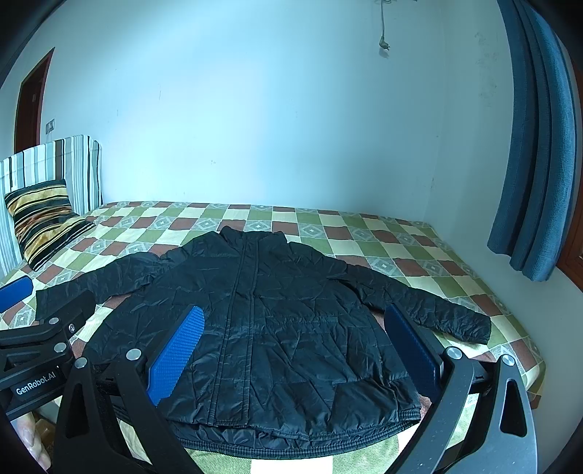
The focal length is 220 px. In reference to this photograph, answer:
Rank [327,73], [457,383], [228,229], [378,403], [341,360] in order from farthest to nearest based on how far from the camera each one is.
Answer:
[327,73]
[228,229]
[341,360]
[378,403]
[457,383]

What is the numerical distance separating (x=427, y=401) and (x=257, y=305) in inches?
14.60

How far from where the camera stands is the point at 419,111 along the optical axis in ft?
2.707

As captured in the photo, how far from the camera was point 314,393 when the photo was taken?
26.1cm

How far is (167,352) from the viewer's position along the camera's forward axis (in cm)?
6.9

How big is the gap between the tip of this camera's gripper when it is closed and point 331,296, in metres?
0.366

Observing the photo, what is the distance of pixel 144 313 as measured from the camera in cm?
34.3

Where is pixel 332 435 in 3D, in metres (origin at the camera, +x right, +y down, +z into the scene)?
(0.046, 0.236, 0.198)

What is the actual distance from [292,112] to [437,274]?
85.9 cm

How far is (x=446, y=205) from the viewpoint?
89.1 centimetres

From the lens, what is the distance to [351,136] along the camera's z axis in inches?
35.71

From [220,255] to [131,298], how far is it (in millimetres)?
271

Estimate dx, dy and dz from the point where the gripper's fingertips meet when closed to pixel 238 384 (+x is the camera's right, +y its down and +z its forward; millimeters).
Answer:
(-80, 160, 133)

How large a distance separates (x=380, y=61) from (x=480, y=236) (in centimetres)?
88.4

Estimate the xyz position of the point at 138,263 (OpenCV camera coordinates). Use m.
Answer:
(-0.409, 0.050, 0.480)

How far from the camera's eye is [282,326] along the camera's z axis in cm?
38.5

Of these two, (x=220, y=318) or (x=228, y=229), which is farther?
(x=228, y=229)

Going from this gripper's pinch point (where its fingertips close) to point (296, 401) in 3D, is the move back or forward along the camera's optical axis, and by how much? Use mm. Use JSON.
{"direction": "forward", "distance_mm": 117}

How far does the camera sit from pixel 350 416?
0.222m

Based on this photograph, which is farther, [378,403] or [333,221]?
[333,221]

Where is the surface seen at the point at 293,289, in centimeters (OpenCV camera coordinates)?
(-0.3, 10.2, 49.7)

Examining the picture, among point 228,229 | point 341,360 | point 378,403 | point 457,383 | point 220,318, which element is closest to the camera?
point 457,383

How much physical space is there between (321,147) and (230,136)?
1.358ft

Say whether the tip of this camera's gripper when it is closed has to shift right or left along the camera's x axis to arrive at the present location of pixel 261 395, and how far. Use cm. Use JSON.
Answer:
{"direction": "left", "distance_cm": 4.7}

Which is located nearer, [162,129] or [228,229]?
[228,229]

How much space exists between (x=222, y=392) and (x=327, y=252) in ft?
1.732

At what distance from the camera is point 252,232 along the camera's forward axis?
2.363 ft
